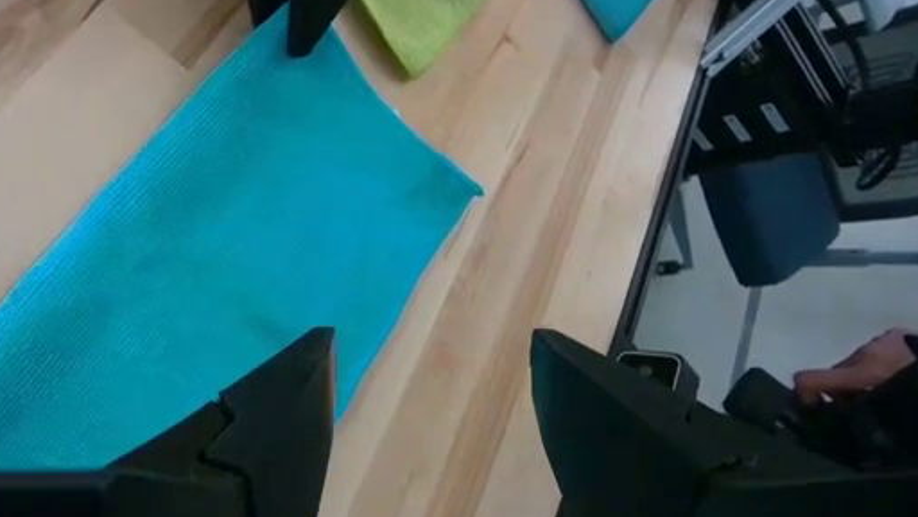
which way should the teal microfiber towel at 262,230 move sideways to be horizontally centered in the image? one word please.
Right

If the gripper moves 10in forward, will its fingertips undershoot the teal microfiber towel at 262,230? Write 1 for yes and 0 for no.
0

